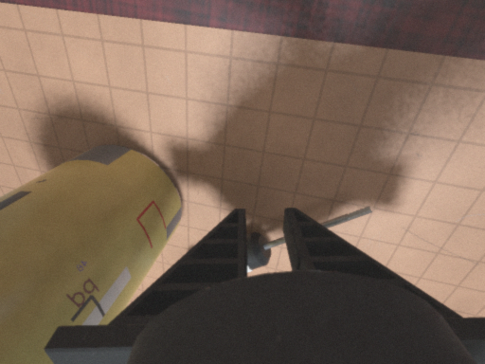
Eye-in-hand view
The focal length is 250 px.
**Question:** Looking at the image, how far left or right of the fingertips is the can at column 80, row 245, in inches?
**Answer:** Left 2.5 inches

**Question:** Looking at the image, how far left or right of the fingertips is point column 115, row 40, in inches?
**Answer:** Left 2.5 inches

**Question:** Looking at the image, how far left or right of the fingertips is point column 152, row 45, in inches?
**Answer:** Left 1.9 inches

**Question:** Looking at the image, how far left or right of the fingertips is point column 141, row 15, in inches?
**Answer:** Left 2.0 inches

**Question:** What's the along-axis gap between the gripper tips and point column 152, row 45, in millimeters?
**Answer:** 30 millimeters

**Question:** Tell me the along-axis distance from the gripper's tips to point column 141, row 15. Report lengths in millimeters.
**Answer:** 33 millimeters

